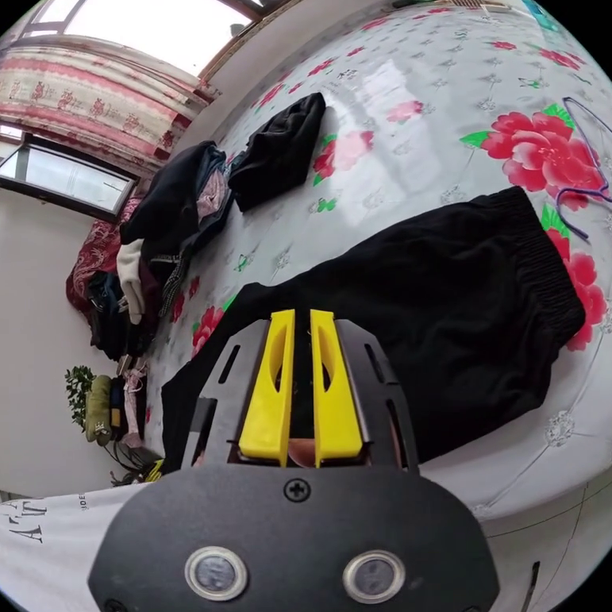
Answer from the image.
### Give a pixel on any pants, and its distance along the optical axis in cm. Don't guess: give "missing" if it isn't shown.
446,302, 18cm

